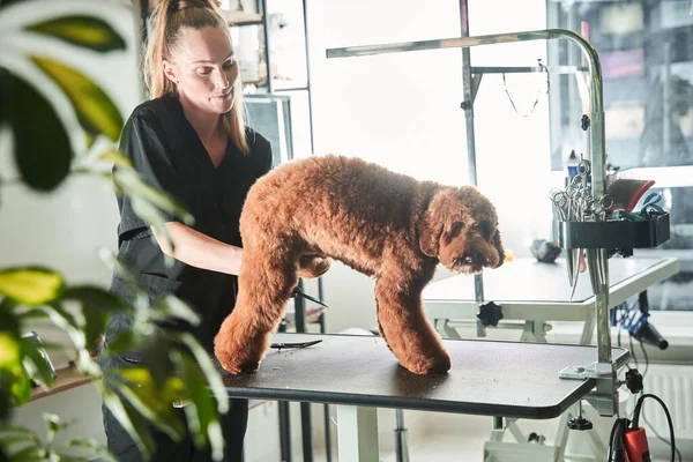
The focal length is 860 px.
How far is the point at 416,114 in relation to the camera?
144 inches

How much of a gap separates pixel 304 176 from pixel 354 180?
73 mm

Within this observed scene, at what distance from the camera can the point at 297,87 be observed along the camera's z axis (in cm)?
325

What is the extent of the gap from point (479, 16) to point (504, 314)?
5.79ft

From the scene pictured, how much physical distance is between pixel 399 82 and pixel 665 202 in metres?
1.19

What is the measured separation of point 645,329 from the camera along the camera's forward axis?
2738 mm

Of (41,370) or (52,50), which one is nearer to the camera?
(41,370)

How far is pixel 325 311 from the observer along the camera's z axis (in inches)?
134

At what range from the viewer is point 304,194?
122 cm

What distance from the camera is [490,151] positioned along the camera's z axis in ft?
11.6

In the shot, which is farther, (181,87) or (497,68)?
(497,68)

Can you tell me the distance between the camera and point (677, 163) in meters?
3.42

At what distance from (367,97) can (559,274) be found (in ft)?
4.69

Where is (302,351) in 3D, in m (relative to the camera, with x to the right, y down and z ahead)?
(-0.08, 0.21, 1.50)

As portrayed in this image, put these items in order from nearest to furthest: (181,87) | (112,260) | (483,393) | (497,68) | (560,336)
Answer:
1. (112,260)
2. (483,393)
3. (181,87)
4. (497,68)
5. (560,336)

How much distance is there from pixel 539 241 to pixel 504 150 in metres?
0.69

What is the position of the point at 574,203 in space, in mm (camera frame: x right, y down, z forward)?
(332, -39, 1247)

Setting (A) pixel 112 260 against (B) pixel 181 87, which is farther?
(B) pixel 181 87

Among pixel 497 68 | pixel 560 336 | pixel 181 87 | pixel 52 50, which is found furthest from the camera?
pixel 560 336

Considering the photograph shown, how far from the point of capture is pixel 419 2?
359 centimetres

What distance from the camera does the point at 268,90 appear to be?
288cm

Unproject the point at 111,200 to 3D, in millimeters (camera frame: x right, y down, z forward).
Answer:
(-729, -95, 2660)

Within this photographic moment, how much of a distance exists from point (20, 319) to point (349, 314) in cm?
341
